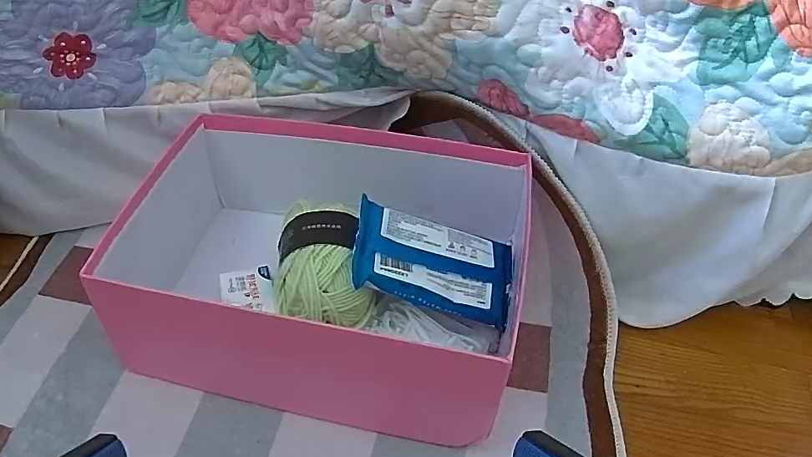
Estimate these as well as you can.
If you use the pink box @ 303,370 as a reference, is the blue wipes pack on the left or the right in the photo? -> right
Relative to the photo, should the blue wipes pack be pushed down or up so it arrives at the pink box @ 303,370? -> down
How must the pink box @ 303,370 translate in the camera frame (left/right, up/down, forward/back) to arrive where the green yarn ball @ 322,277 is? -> right 12 mm; up 60 mm; forward 43 mm
